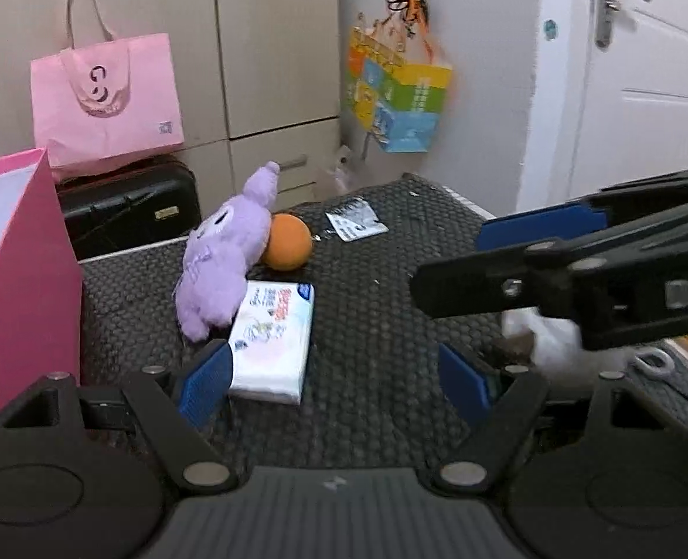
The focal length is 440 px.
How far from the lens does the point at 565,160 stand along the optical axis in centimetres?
74.7

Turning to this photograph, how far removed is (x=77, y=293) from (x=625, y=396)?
1.056ft

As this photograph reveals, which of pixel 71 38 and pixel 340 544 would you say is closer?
pixel 340 544

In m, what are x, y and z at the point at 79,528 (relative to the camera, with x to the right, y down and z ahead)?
(-0.033, 0.033, 0.042)

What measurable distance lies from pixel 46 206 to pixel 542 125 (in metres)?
0.740

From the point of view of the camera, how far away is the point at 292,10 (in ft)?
3.149

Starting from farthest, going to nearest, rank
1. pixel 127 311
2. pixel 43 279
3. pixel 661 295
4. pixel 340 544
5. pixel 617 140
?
pixel 617 140
pixel 127 311
pixel 43 279
pixel 661 295
pixel 340 544

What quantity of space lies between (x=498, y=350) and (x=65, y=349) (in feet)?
0.826

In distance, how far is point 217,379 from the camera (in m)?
0.129

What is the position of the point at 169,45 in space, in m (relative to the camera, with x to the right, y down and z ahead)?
(-0.366, -0.485, 0.770)

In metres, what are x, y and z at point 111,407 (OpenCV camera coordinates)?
(-0.053, 0.030, 0.088)

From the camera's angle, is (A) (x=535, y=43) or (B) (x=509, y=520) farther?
(A) (x=535, y=43)

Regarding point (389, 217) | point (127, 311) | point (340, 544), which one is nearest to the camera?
point (340, 544)

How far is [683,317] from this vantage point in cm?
7.1

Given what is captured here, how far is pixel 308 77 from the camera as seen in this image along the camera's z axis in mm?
1087

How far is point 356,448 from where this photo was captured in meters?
0.200

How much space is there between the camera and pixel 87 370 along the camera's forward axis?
0.230 m

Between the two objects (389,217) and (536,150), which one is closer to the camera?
(389,217)

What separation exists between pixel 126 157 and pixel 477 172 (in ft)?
2.323

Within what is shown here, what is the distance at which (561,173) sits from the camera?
2.494 ft

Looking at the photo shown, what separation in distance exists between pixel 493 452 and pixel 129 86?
92.2cm

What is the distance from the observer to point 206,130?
1.008 meters
